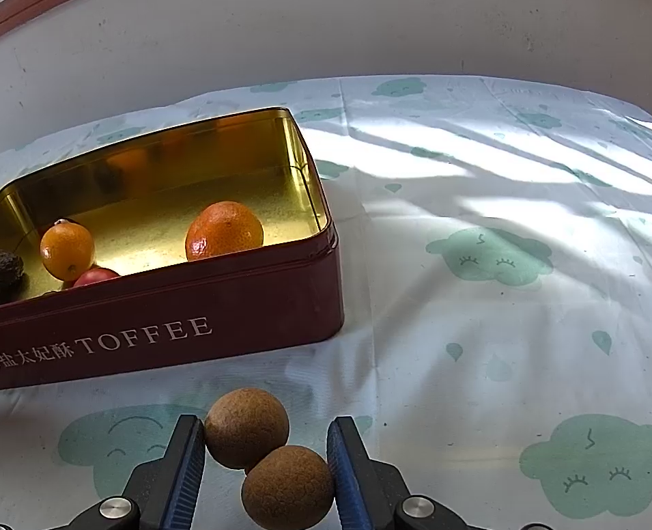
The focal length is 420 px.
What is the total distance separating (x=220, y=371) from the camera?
16.5 cm

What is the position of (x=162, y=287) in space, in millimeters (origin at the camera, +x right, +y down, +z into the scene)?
(-60, 8, 146)

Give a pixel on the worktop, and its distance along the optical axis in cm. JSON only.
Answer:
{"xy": [573, 335], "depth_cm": 16.7}

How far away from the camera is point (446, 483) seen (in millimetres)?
122

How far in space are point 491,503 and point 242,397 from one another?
89 mm

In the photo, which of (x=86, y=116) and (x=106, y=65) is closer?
(x=106, y=65)

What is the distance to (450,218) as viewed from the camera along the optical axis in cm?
24.2

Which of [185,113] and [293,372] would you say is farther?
[185,113]

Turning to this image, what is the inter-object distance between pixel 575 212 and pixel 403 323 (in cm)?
16.0

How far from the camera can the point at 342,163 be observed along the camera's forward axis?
311 millimetres

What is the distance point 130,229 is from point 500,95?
0.423 m

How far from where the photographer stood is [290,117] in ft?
0.873

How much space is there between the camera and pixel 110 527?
59 mm

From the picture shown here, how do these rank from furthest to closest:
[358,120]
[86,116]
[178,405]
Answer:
[86,116] → [358,120] → [178,405]

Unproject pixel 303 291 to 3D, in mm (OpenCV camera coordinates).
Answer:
(-8, 10, 159)

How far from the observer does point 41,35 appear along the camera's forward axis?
1.786 feet

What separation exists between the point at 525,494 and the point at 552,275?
12.0cm

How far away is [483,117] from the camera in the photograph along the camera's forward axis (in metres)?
0.385
